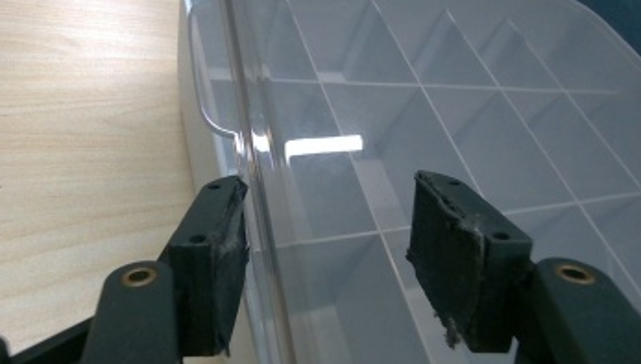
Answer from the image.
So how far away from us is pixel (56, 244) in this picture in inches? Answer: Maybe 6.5 inches.
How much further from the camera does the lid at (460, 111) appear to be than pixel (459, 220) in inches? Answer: Roughly 5.9 inches.
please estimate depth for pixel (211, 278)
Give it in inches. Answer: 2.8 inches.
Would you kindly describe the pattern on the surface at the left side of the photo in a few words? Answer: Light wood grain
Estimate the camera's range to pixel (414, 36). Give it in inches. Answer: Pixel (414, 36) sits about 9.7 inches away.
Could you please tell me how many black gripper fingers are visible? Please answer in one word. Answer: Two
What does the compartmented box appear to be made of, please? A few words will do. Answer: Clear, translucent plastic
